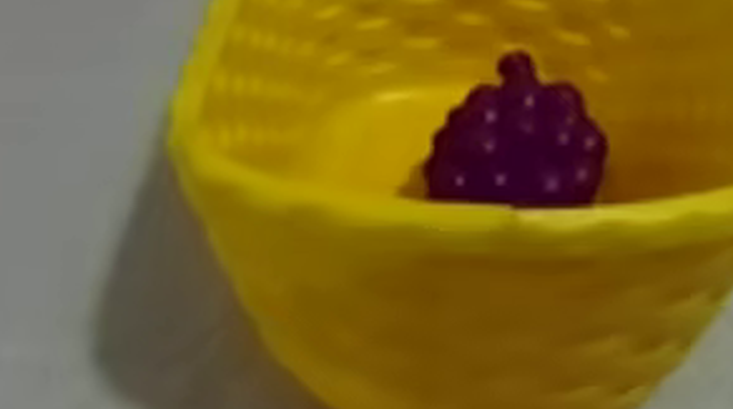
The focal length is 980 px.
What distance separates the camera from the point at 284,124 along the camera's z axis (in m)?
0.405

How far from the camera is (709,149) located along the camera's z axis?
1.140ft

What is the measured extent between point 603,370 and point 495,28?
22.2cm

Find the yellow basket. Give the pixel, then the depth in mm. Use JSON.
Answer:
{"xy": [475, 327], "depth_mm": 258}

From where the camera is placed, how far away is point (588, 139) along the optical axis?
0.367 meters

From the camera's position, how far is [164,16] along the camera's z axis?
543 millimetres

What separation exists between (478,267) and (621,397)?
0.090m

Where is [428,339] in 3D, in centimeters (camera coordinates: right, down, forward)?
(1.7, 3.7, 26.5)

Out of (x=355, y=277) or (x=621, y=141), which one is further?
(x=621, y=141)

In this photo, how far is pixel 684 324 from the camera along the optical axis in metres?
0.273

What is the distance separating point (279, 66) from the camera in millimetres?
405

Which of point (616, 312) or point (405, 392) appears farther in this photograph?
point (405, 392)

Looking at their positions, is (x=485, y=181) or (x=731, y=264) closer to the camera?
(x=731, y=264)

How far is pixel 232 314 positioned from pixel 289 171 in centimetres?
6.7

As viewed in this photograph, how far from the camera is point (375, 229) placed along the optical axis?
237 mm

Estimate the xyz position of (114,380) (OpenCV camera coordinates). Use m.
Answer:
(-0.094, 0.063, 0.346)

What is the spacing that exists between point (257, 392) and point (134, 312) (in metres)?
0.066

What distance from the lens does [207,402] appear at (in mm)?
338
